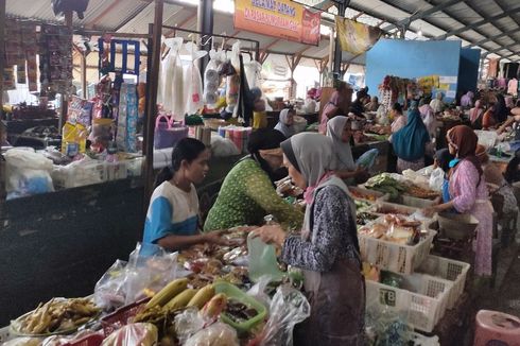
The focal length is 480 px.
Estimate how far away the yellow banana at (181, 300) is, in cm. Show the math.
Edges: (166, 310), (195, 289)
Physical size ≈ 14.5 cm
Apparent size = √((195 - 166)² + (310 - 289)²) = 36 px
Distance from the camera = focal length · physical size / apparent size = 480 · 14.5 / 36 = 193.3 cm
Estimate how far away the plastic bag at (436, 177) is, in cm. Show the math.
Edges: (439, 167), (434, 190)
Physical size ≈ 25.9 cm
Apparent size = √((439 - 434)² + (190 - 167)²) = 24 px
Distance from the camera = focal length · physical size / apparent size = 480 · 25.9 / 24 = 518.0 cm
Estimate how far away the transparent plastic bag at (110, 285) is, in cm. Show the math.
Edges: (116, 259), (113, 310)
Physical size ≈ 22.6 cm
Apparent size = √((116 - 113)² + (310 - 259)²) = 51 px
Distance from the camera = focal length · physical size / apparent size = 480 · 22.6 / 51 = 212.7 cm
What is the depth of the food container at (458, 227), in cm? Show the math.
Edges: (437, 221), (477, 224)
Physical size ≈ 33.1 cm
Apparent size = √((477 - 437)² + (224 - 221)²) = 40 px
Distance from the camera = focal length · physical size / apparent size = 480 · 33.1 / 40 = 397.2 cm
